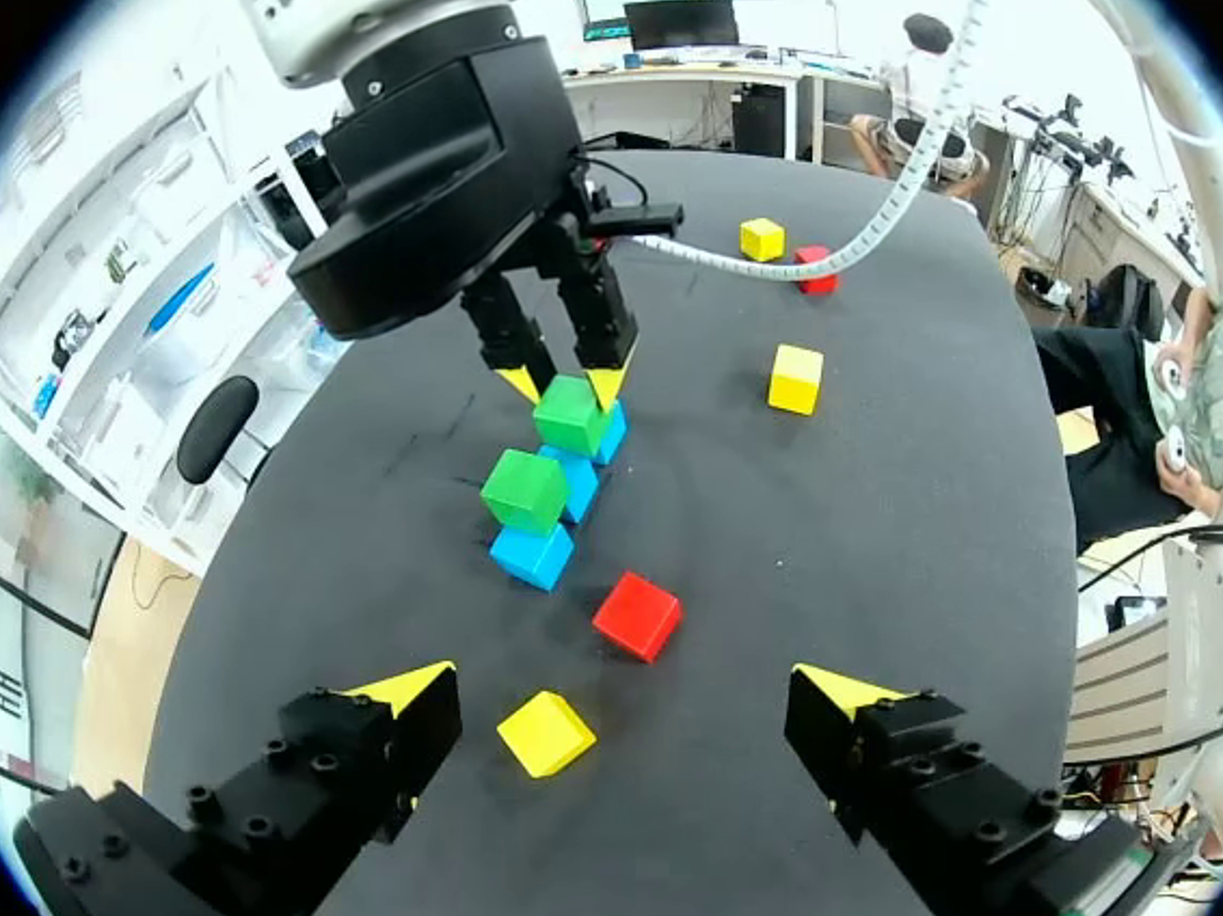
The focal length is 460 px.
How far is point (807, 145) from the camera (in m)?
1.71
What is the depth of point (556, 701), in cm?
19.5
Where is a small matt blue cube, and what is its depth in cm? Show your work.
Pixel: (536, 558)
Opposite edges: (501, 532), (565, 564)
Size in the image = √((565 − 501)² + (564 − 532)²) = 72 px
True size ≈ 3.8 cm
Depth = focal length × true size ÷ size in the image = 460 × 3.8 ÷ 72 = 24.3 cm
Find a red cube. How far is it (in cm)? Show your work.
Pixel: (636, 614)
Opposite edges: (609, 597), (669, 635)
Size in the image = √((669 − 609)² + (635 − 597)²) = 71 px
True size ≈ 3.3 cm
Depth = focal length × true size ÷ size in the image = 460 × 3.3 ÷ 71 = 21.4 cm
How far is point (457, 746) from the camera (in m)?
0.21
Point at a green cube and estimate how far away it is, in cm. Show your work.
Pixel: (569, 420)
Opposite edges: (540, 400), (606, 429)
Size in the image = √((606 − 540)² + (429 − 400)²) = 72 px
True size ≈ 3.7 cm
Depth = focal length × true size ÷ size in the image = 460 × 3.7 ÷ 72 = 23.6 cm
